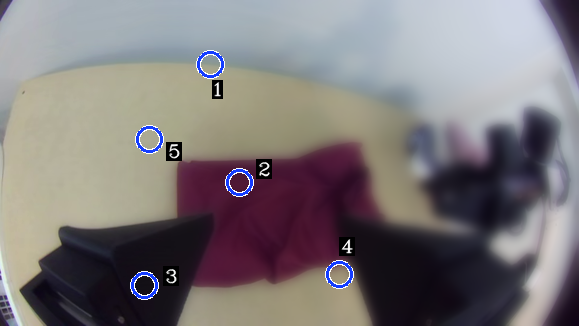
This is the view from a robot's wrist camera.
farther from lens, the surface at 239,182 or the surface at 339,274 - The surface at 339,274
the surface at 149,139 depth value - 237 mm
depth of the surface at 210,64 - 308 mm
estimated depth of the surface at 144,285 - 48 mm
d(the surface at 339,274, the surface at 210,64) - 416 mm
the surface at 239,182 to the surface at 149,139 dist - 135 mm
